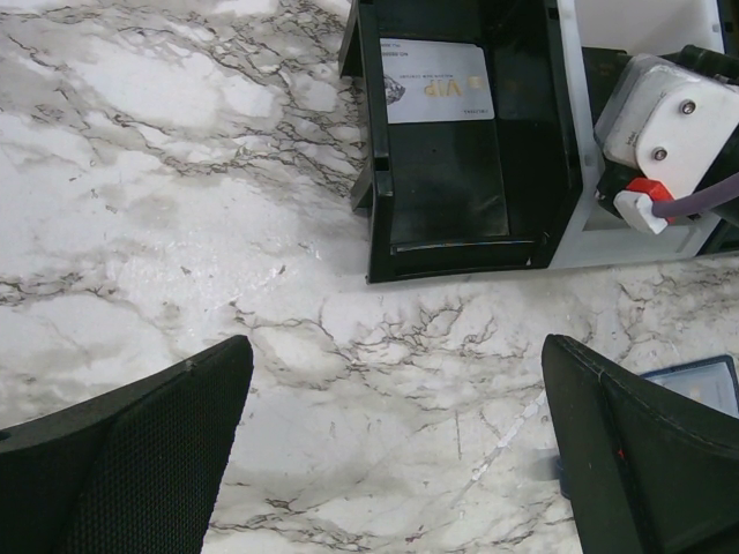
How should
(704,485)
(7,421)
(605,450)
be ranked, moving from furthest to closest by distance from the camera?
(7,421)
(605,450)
(704,485)

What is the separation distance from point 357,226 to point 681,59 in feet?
0.660

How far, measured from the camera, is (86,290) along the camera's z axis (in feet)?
0.982

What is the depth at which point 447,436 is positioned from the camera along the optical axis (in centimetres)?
32.5

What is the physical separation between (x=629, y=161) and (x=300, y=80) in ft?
0.708

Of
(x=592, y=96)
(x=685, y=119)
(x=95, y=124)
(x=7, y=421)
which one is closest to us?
(x=685, y=119)

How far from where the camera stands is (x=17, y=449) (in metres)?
0.069

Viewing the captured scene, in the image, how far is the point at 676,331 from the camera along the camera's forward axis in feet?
1.197

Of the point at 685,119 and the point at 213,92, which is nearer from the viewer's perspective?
the point at 685,119

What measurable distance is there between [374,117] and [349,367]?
0.153 meters

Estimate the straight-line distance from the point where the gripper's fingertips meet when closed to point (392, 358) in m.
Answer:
0.179

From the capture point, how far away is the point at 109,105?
0.312 meters

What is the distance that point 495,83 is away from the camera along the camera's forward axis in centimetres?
35.1

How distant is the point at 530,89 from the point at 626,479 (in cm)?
27.5

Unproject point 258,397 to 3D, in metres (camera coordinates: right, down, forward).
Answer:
(-0.066, 0.073, 0.308)

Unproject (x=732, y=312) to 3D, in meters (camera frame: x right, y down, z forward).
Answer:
(0.296, 0.029, 0.376)

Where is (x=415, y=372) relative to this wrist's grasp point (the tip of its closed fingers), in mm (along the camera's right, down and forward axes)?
(22, 42, 178)

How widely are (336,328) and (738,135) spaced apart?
24.4 cm

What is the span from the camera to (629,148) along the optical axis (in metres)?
0.209

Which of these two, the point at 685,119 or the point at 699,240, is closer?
the point at 685,119

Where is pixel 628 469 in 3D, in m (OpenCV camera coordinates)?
(0.048, 0.035, 0.087)

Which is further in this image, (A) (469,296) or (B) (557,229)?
(A) (469,296)

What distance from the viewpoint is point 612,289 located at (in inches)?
14.12

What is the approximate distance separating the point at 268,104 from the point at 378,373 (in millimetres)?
186

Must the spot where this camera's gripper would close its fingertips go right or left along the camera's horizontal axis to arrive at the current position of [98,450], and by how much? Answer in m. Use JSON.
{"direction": "left", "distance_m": 0.050}

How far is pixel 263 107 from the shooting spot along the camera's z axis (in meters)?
0.328

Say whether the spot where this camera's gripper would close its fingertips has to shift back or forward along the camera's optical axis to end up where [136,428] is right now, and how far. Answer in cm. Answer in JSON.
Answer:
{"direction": "back", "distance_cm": 5.7}
